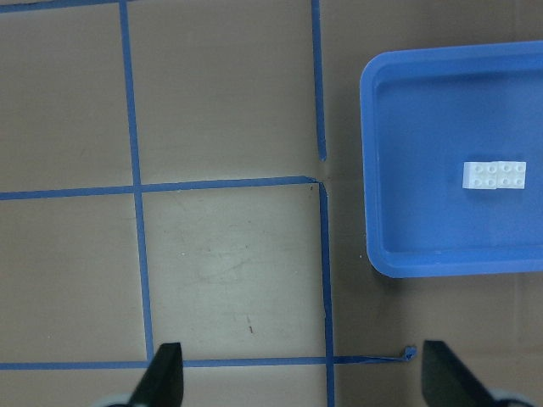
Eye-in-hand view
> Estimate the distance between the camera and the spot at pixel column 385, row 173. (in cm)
49.6 centimetres
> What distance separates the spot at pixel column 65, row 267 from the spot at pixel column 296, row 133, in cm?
36.1 centimetres
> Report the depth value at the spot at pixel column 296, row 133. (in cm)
50.0 centimetres
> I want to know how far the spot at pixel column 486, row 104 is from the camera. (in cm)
48.0 centimetres
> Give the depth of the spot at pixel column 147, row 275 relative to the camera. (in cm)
52.9 centimetres
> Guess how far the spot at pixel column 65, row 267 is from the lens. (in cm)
53.4 centimetres
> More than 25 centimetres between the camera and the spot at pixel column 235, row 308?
Yes
